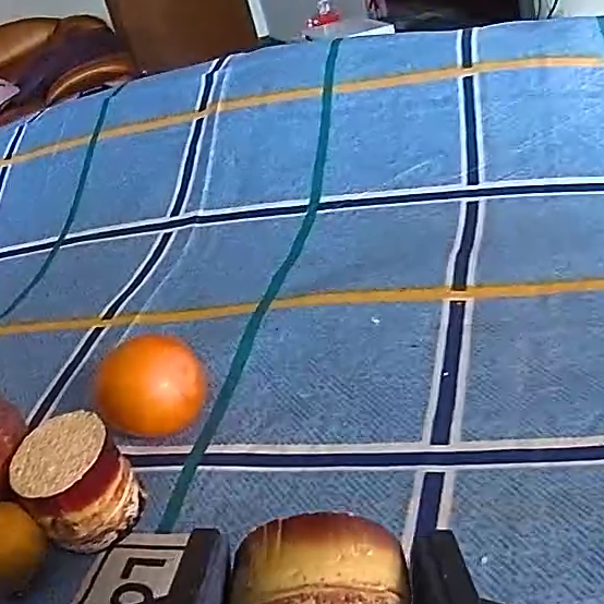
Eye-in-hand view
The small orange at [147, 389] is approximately 4cm in width.
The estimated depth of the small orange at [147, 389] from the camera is 21cm.
